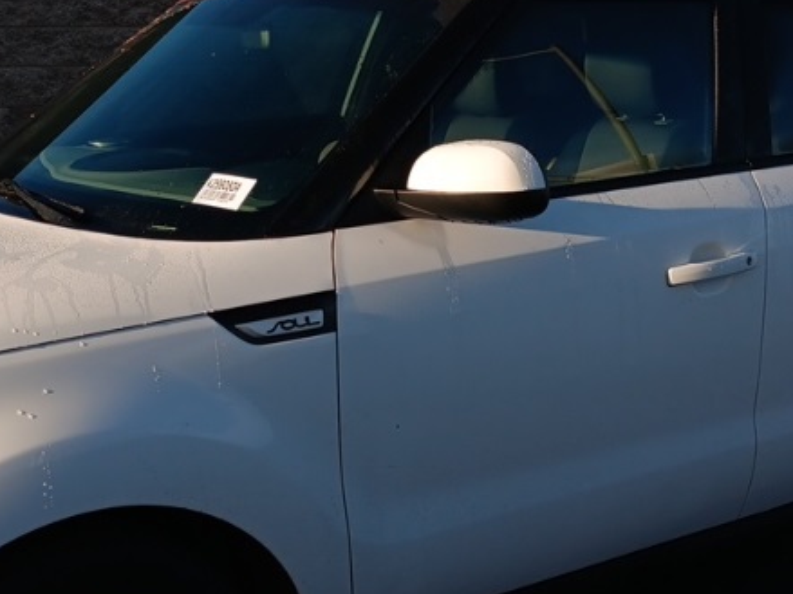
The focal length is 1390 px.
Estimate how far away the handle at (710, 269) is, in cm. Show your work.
Opposite edges: (666, 279), (754, 261)
Real size ≈ 18.2 cm
Apparent size = √((754 - 666)² + (279 - 261)²) = 90 px
Distance from the camera = focal length × real size / apparent size = 1390 × 18.2 / 90 = 281.1 cm
